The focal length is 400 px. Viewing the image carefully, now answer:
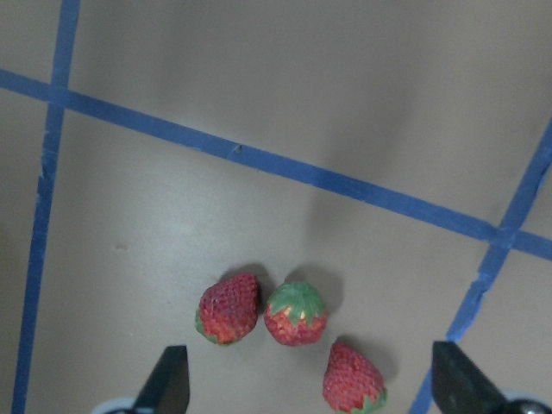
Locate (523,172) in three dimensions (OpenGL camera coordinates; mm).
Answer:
(114, 17, -185)

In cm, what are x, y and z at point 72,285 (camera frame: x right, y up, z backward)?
(-12.2, -4.6, -23.7)

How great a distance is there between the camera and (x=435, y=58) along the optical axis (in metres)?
0.179

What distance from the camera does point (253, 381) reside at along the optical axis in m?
0.235

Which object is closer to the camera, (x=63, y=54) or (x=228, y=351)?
(x=63, y=54)

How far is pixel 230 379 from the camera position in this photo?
237 mm

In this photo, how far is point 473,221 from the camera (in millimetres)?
194

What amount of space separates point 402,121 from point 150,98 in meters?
0.125

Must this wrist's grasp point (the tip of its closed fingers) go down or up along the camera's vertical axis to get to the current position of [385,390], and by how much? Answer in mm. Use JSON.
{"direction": "down", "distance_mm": 35}

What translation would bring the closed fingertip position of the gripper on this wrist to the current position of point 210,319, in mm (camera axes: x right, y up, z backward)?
(-45, 3, -38)

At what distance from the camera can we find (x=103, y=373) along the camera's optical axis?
0.250 m

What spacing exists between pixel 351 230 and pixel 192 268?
9.0cm

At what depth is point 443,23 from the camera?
0.574ft

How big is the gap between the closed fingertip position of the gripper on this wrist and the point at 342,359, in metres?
0.056

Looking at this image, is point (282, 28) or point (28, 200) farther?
point (28, 200)

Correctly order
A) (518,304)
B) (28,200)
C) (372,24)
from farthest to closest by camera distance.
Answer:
1. (28,200)
2. (518,304)
3. (372,24)

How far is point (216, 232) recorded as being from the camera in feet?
0.707

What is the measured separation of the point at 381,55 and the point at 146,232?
0.496 ft

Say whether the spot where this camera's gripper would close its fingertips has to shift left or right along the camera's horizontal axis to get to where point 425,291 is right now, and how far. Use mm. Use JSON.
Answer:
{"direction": "right", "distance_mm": 64}

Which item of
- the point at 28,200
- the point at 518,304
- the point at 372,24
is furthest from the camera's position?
the point at 28,200

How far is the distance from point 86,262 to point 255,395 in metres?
0.126

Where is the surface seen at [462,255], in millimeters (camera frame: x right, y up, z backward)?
(92, -23, -199)

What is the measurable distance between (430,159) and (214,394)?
18.2cm

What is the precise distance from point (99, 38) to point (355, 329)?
0.660 feet

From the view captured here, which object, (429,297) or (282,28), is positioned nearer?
(282,28)

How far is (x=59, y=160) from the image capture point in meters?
0.219

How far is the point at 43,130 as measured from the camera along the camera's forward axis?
0.216 m
